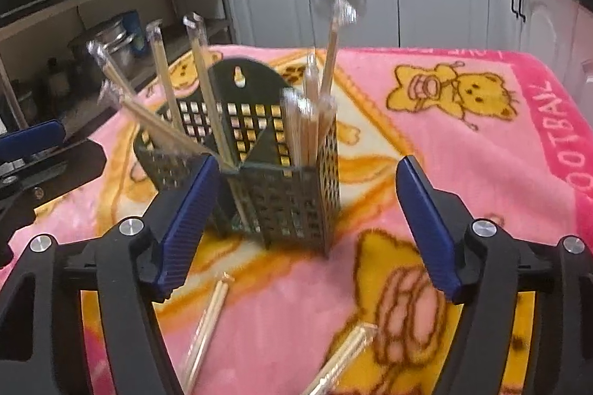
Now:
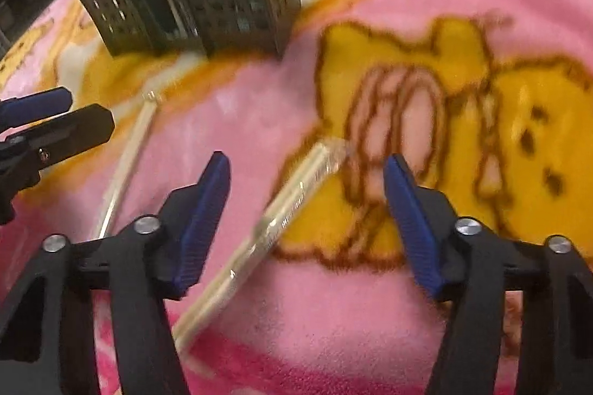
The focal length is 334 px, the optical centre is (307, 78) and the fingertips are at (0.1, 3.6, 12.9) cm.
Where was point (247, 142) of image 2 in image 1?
[304, 323]
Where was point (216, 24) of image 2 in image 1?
[278, 229]
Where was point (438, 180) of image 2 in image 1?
[436, 350]
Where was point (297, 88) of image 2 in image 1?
[340, 283]
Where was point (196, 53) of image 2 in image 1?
[255, 243]
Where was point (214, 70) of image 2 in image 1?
[273, 261]
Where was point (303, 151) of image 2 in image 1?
[346, 330]
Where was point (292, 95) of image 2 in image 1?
[337, 289]
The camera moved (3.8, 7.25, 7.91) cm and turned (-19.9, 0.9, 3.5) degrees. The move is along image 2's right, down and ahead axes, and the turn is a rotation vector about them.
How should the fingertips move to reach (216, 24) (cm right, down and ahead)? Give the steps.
In image 1: (278, 229)
Lens distortion: too large to triangulate
Depth ≈ 22.6 cm
Right of the camera ≈ -6.4 cm
Down from the camera ≈ -3.7 cm
From the fingertips = (right, down, depth) - fingertips = (-6.4, -3.7, 22.6) - (0.1, 3.6, 12.9) = (-6.5, -7.3, 9.7) cm
Would closing now pinch that exact spot? no
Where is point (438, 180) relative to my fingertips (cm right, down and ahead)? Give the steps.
In image 1: (436, 350)
Lens distortion: too large to triangulate
Depth ≈ 14.9 cm
Right of the camera ≈ 6.4 cm
Down from the camera ≈ 5.0 cm
From the fingertips = (right, down, depth) - fingertips = (6.4, 5.0, 14.9) - (0.1, 3.6, 12.9) = (6.3, 1.4, 2.0) cm
Would closing now pinch that exact spot? no
